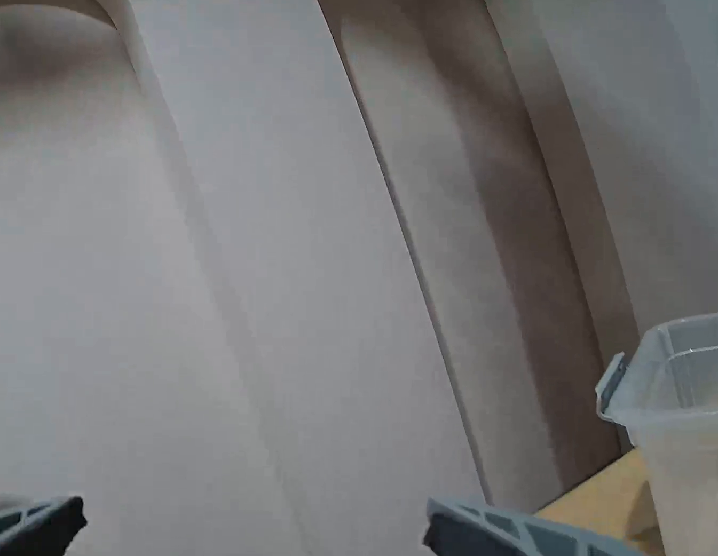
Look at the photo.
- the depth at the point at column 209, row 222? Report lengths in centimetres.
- Approximately 123.3 cm.
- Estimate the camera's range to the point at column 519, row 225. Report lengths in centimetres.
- Approximately 190.4 cm.
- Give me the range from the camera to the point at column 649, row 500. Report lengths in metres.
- 0.479 m or so.
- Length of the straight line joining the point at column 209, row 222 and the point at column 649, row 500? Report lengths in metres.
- Straight line: 1.044 m.
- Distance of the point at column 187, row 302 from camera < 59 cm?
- no
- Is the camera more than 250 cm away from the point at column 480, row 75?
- no
